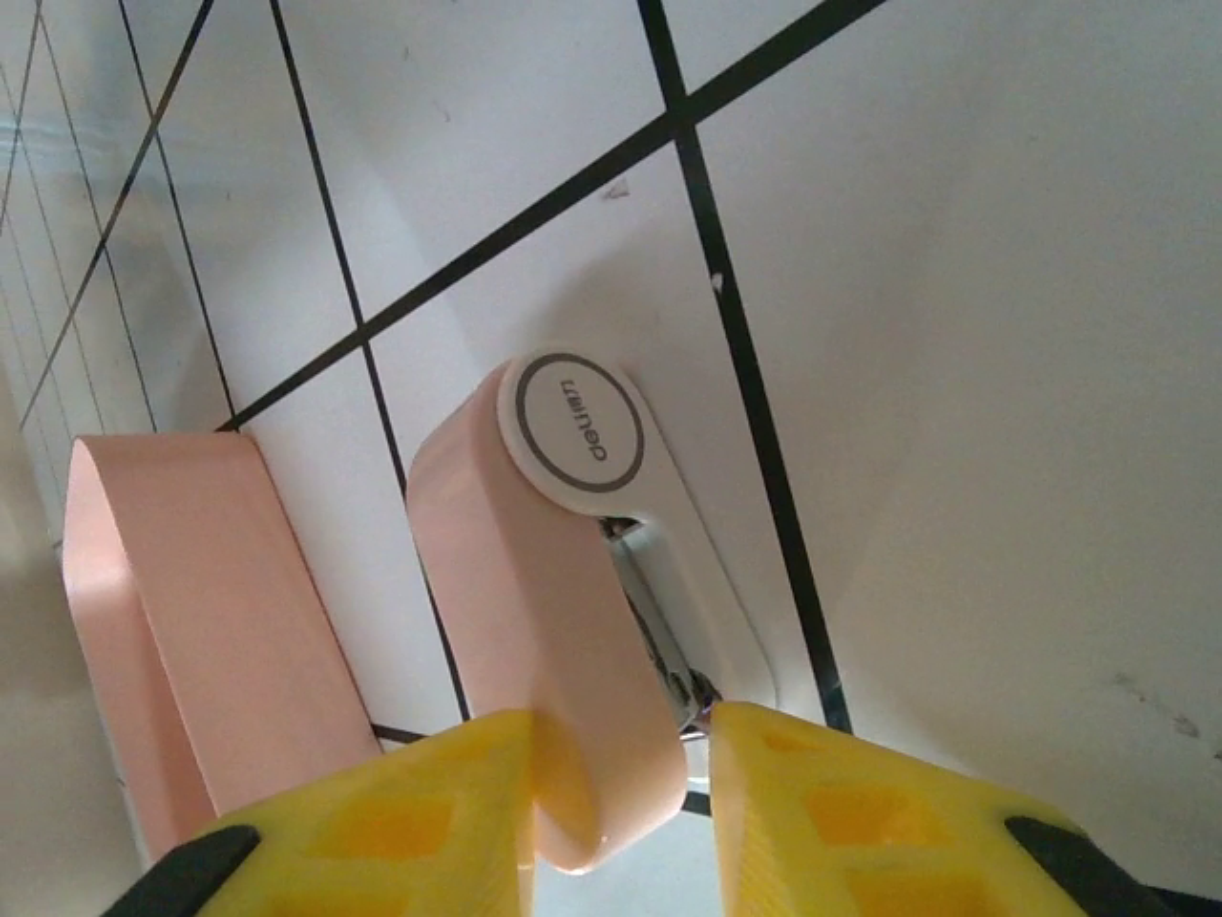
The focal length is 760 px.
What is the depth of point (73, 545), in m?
0.27
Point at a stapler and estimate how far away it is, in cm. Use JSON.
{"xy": [592, 612], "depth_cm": 9.7}
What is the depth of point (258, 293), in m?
0.21
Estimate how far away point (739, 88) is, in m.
0.09
